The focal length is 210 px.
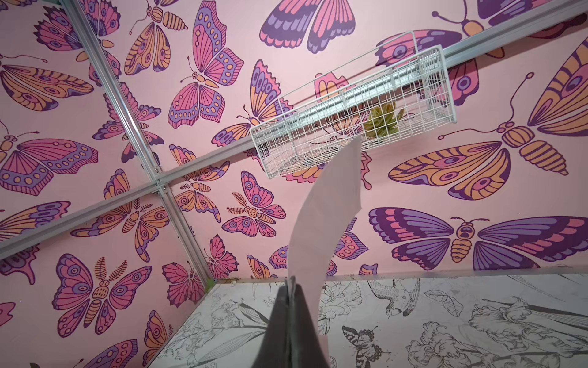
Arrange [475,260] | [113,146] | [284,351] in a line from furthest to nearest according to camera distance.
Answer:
[113,146], [475,260], [284,351]

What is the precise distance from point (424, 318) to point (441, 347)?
50mm

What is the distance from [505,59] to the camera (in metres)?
0.34

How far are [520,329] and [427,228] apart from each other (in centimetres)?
18.8

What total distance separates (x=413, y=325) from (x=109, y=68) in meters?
1.02

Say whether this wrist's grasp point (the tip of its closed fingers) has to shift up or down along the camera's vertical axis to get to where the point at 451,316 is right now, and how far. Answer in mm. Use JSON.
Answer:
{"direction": "down", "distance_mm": 176}

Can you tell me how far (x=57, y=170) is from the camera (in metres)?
0.52

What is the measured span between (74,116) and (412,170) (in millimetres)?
881

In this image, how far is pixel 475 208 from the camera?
1.357ft

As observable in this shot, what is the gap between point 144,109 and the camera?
66.1 cm

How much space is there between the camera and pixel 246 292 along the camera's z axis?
0.64 meters

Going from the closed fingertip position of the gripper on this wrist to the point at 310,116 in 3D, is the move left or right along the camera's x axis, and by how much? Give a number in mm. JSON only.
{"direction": "right", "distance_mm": 46}

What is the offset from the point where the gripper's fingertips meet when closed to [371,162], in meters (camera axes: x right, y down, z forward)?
(0.184, -0.087, 0.368)

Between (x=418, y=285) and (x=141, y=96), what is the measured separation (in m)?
0.90

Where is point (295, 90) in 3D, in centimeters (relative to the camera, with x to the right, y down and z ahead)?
(1.6, -19.2, 47.5)

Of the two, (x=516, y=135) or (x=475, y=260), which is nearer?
(x=516, y=135)

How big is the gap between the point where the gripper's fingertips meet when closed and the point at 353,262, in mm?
515

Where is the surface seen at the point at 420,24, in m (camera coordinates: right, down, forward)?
(0.232, -0.255, 0.361)

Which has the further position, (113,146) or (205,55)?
(113,146)

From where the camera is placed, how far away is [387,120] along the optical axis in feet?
0.99

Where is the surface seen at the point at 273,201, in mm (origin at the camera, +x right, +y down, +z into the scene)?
(-45, 55, 595)

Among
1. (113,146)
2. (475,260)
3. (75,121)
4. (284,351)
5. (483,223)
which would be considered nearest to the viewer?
(284,351)

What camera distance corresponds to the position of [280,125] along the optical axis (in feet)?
1.54

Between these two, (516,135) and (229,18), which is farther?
(229,18)

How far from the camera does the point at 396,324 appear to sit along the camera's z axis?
39.1 centimetres

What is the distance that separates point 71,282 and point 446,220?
877 mm

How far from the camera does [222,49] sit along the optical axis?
1.671 feet
